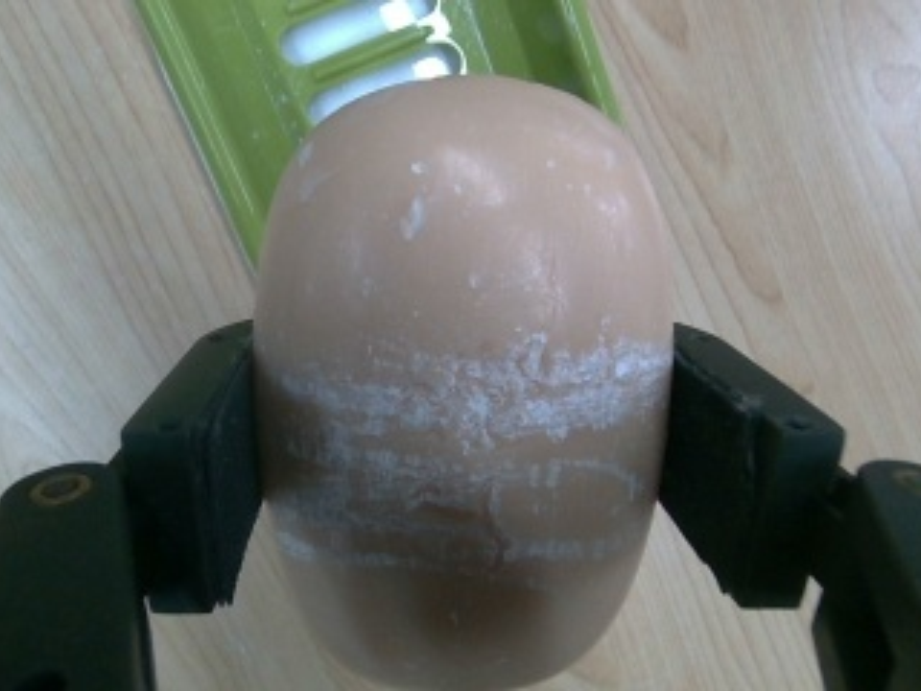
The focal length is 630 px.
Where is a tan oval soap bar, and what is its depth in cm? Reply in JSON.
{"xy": [464, 326], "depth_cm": 6.6}
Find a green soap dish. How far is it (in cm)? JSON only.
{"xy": [269, 61], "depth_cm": 14.5}
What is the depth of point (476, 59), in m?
0.156
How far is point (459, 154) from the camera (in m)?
0.064
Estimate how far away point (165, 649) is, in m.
0.193
